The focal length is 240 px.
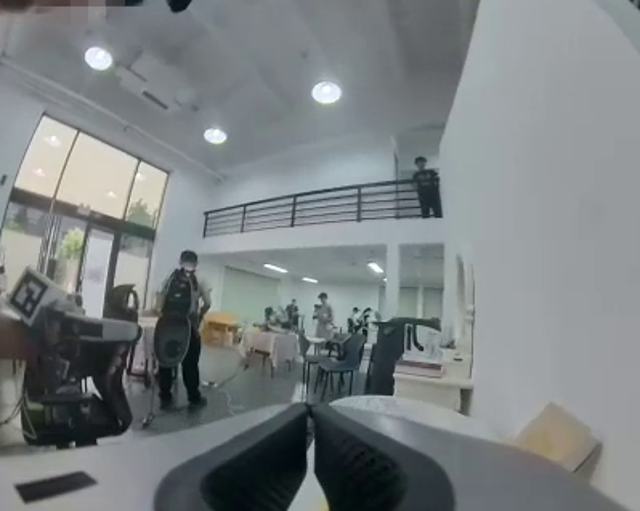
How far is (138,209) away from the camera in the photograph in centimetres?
526.5

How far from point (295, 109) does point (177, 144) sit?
333.4 cm

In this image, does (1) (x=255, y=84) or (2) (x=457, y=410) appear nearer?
(2) (x=457, y=410)

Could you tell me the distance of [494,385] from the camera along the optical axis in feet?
2.565

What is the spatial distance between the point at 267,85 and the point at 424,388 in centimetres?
604.6

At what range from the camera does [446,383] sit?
1.158 m

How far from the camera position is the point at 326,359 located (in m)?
3.090

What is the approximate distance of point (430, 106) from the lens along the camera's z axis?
4.466 m

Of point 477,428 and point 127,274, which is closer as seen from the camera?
point 477,428

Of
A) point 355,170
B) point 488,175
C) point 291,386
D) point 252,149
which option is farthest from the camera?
point 252,149

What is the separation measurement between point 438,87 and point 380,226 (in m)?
3.389

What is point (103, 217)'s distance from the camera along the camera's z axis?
439.7 centimetres

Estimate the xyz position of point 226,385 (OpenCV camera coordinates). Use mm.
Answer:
(-1237, 1719, 2795)

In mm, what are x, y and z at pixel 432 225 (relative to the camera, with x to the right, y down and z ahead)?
(1960, -556, 4059)

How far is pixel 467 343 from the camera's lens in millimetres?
1304

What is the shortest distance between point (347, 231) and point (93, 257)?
5.672m

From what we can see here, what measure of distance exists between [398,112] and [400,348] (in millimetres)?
4776

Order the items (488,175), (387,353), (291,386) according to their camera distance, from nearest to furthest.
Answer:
(488,175), (387,353), (291,386)

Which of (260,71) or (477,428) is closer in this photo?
(477,428)

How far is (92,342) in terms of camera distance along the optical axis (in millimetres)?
217

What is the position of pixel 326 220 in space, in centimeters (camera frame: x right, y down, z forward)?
(13.8, -75.2, 512.2)

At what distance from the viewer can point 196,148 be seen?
6.451 metres

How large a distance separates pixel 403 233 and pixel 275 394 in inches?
132.45
